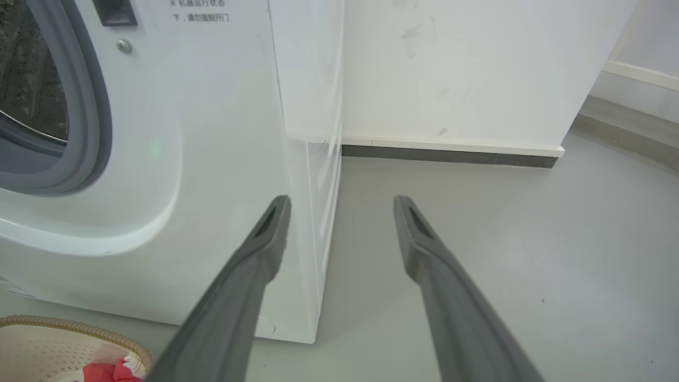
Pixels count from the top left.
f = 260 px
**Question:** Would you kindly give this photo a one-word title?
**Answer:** Laundry

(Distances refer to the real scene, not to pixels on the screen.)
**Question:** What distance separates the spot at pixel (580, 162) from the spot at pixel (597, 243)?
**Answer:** 0.381 meters.

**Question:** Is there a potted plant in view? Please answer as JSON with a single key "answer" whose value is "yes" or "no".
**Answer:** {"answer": "no"}

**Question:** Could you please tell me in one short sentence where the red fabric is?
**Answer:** The red fabric is in the basket.

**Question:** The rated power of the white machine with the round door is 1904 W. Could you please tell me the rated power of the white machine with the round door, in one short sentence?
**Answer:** The white machine's rated power is 1904 W.

